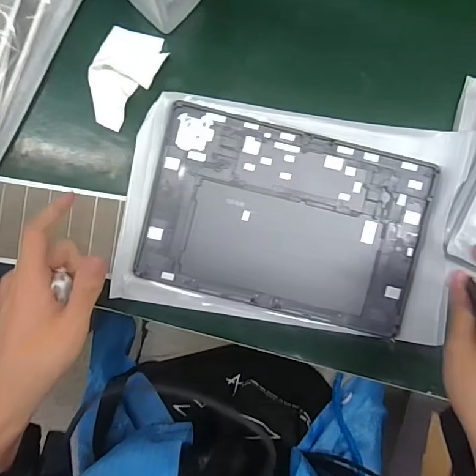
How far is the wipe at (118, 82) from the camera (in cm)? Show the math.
Endpoints: (149, 35), (97, 123)
True size: about 9.4 cm
Size in pixels = sqrt((149 - 97)^2 + (123 - 35)^2) = 102 px
Focal length: about 410 px
Depth = focal length * true size / size in pixels = 410 * 9.4 / 102 = 37.8 cm
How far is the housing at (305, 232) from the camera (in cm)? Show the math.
Endpoints: (152, 190), (419, 254)
True size: about 25.7 cm
Size in pixels = sqrt((419 - 152)^2 + (254 - 190)^2) = 275 px
Depth = focal length * true size / size in pixels = 410 * 25.7 / 275 = 38.3 cm
